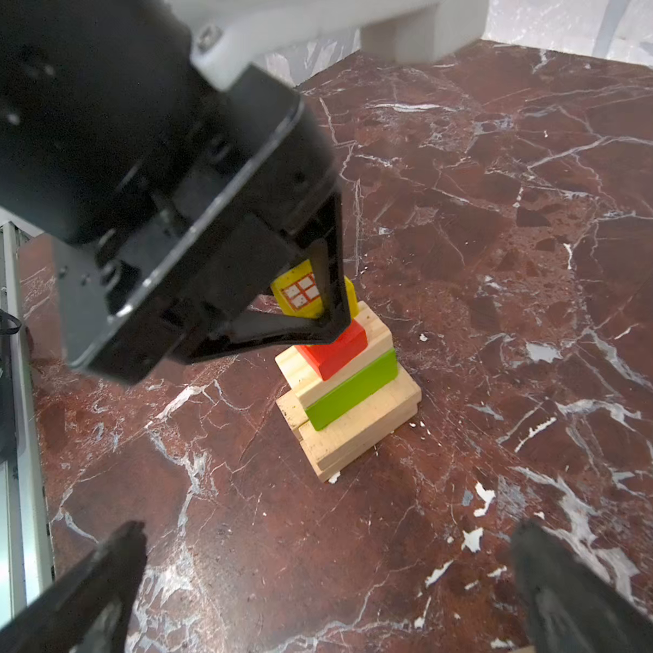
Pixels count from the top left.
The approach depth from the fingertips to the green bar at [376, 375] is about 11.9 centimeters.
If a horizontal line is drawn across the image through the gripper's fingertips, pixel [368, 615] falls below it.
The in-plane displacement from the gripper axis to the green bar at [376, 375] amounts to 3.2 centimeters to the right and 3.2 centimeters down.
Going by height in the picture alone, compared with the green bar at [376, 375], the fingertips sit lower.
